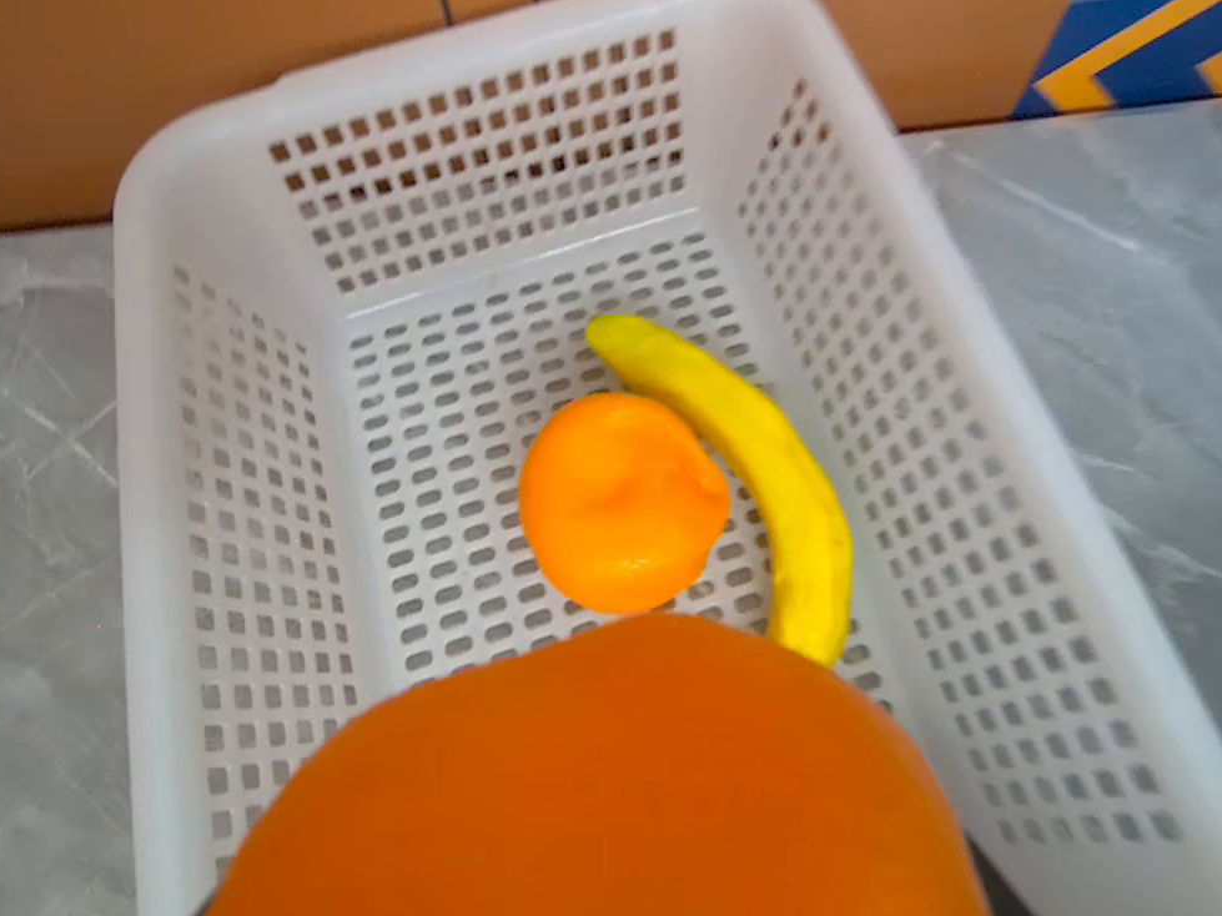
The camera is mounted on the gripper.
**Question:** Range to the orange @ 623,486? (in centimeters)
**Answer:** 29.1 cm

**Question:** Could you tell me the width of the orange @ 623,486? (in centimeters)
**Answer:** 7.0 cm

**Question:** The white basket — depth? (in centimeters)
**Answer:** 35.9 cm

